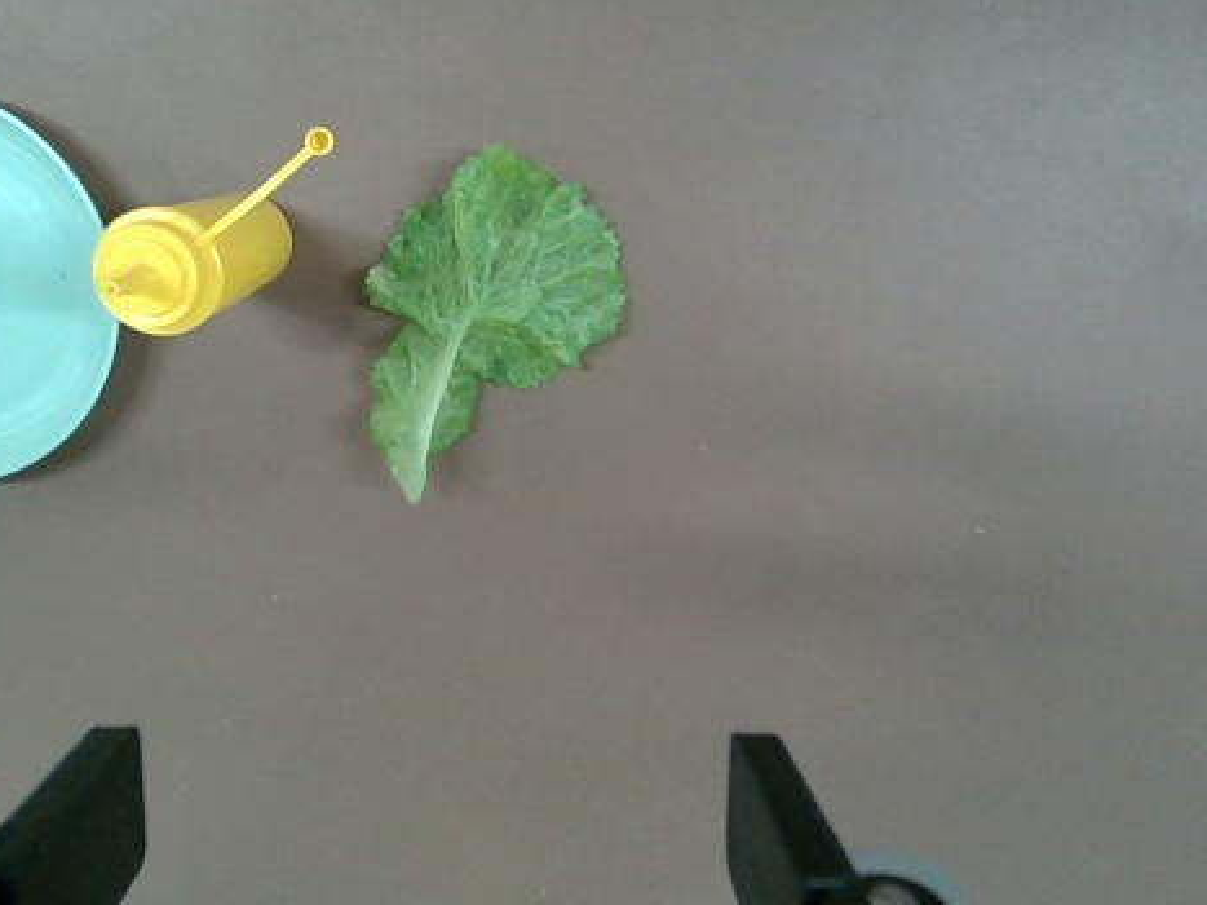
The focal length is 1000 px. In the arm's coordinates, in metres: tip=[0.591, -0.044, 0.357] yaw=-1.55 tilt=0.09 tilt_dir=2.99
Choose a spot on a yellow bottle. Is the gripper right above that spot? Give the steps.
Yellow bottle: pixel (197, 262)
Going straight down, the gripper lands at: (491, 373)
Offset right in the picture ~ -0.101 m
Offset up in the picture ~ 0.067 m
Picture right, in the arm's axes = (cos(yaw), sin(yaw)) = (cos(-1.55), sin(-1.55)) = (0.021, -1.000)
Picture up, in the arm's axes = (-sin(yaw), cos(yaw)) = (1.000, 0.021)
Move = offset right * picture right + offset up * picture up = -0.101 * (0.021, -1.000) + 0.067 * (1.000, 0.021) = (0.065, 0.102) m
Target = tip + move = (0.591, -0.044) + (0.065, 0.102) = (0.656, 0.058) m
Length of the move = sqrt(0.065**2 + 0.102**2) = 0.121 m
Lined up (within 0.02 m)? 0.121 >= 0.02, so no
